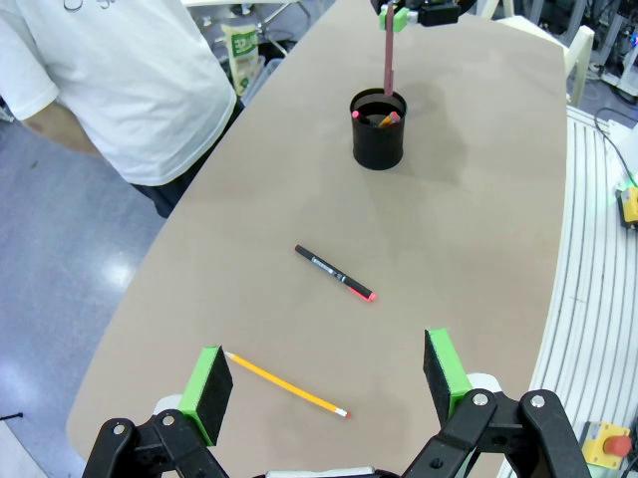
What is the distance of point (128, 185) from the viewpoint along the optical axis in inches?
74.53

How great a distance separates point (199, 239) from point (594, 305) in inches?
28.42

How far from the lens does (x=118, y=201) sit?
185.6 cm

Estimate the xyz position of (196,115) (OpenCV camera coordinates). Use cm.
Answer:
(-27.1, -28.4, 72.0)

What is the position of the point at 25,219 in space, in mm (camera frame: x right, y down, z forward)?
(-2103, -185, 1948)

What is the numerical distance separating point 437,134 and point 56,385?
79.95 inches

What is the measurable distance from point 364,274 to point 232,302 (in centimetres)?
19.0

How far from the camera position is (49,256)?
177.6 cm

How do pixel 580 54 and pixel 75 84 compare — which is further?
pixel 580 54

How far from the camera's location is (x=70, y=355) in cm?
149.7

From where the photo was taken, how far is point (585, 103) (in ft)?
5.672

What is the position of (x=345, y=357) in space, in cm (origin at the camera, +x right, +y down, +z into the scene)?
(3.1, 14.3, 44.9)

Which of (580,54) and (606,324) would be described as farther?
(580,54)

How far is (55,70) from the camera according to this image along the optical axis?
457 mm

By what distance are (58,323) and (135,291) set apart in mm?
1595

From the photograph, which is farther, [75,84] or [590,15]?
[590,15]

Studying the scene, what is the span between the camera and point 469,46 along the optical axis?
0.675m

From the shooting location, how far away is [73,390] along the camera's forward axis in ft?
4.640

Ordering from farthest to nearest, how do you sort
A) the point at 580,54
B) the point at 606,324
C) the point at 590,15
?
the point at 590,15, the point at 580,54, the point at 606,324

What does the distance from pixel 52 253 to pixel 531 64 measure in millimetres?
2447

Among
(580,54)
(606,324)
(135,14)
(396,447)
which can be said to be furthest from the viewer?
(580,54)

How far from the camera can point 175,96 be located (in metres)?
0.649

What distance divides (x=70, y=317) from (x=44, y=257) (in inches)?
20.63
